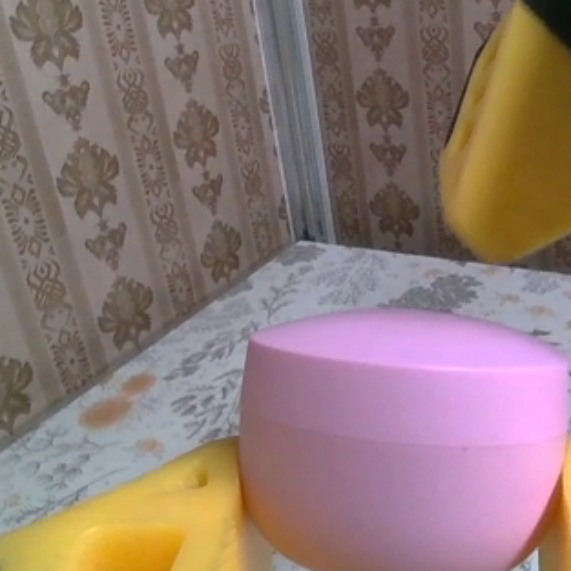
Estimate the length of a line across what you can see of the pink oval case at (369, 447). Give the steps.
Real size ~ 3.5 cm
Edge pixels: (240, 439), (562, 459)
Size in pixels = sqrt((562 - 240)**2 + (459 - 439)**2) = 323 px
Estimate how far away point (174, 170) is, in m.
0.722
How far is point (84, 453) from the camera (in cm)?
52.4
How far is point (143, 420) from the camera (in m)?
0.556
